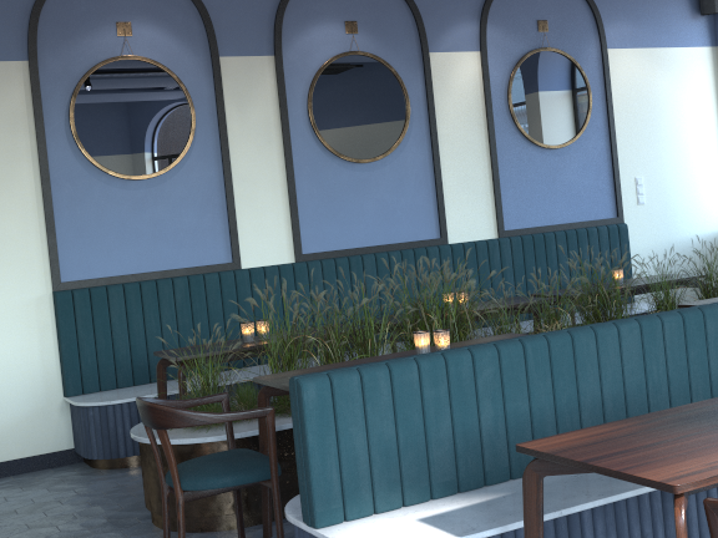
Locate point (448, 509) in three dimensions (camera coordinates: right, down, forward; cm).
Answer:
(30, 81, 372)

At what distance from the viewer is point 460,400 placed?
390 centimetres

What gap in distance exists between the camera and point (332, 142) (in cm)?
833

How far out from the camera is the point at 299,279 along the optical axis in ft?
26.7

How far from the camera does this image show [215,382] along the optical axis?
582 centimetres

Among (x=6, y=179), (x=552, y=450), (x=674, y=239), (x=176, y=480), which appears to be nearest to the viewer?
(x=552, y=450)

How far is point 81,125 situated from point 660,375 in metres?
4.67

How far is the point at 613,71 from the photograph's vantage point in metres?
9.48

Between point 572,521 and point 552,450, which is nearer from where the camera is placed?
point 552,450

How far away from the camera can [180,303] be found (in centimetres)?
778

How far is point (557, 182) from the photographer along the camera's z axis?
9226 millimetres

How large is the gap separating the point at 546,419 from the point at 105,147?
4.52 meters

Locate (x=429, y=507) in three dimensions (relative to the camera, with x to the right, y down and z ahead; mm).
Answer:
(242, 811, 3784)

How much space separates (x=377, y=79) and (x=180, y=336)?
2.47 meters

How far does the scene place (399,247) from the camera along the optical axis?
8.56 meters

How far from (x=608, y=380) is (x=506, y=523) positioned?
3.04ft

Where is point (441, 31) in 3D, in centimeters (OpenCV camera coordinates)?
(66, -190, 874)

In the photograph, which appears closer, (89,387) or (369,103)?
(89,387)

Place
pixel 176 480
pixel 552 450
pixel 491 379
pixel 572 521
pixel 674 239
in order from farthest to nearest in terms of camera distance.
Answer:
1. pixel 674 239
2. pixel 176 480
3. pixel 491 379
4. pixel 572 521
5. pixel 552 450

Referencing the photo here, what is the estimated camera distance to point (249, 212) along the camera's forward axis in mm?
8077

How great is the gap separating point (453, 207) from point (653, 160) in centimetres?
212

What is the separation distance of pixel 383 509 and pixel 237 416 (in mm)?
994

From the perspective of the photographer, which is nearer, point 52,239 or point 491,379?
point 491,379
